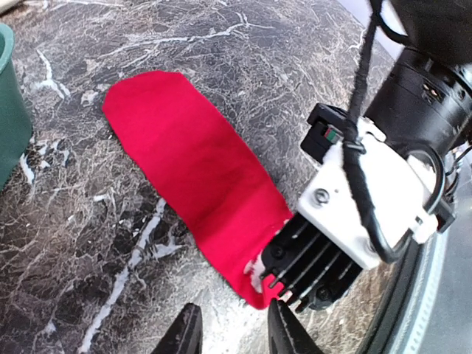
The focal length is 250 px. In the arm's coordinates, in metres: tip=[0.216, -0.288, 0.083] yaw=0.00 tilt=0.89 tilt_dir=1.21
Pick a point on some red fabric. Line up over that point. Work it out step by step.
Red fabric: at (189, 151)
Where the gripper would land: (189, 297)
Error right in the picture ≈ -0.005 m
Error up in the picture ≈ 0.104 m
Picture right, in the arm's axes = (cos(yaw), sin(yaw)) = (cos(0.00), sin(0.00)) = (1.000, 0.000)
Picture up, in the arm's axes = (-sin(yaw), cos(yaw)) = (0.000, 1.000)
Move = error right × picture right + error up × picture up = -0.005 × (1.000, 0.000) + 0.104 × (0.000, 1.000) = (-0.005, 0.104) m
New position = tip + move = (0.216, -0.288) + (-0.005, 0.104) = (0.211, -0.184) m
Length of the move = √((-0.005)² + 0.104²) = 0.104 m
Lined up already (within 0.02 m)? 0.104 ≥ 0.02, so no
